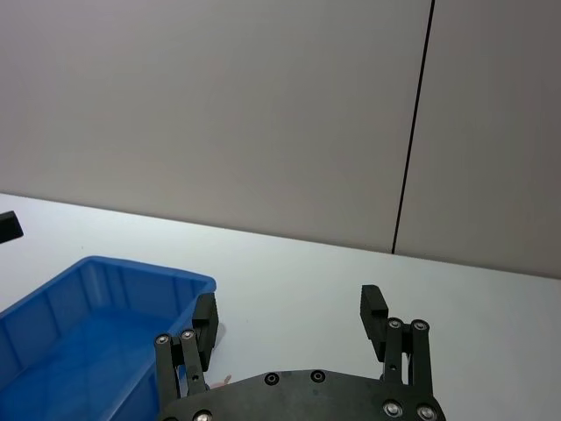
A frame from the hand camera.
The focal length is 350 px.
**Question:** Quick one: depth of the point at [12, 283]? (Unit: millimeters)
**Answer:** Looks like 491 mm.

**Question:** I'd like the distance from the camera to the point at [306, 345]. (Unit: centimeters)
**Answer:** Around 39.4 cm.

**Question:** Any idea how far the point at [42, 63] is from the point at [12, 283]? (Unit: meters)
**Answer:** 0.395 m or so.

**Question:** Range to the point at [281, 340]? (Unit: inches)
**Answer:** Estimated at 15.8 in.

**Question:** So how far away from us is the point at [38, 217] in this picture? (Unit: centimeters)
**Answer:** Approximately 66.7 cm.

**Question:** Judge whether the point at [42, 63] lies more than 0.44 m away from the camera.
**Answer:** yes

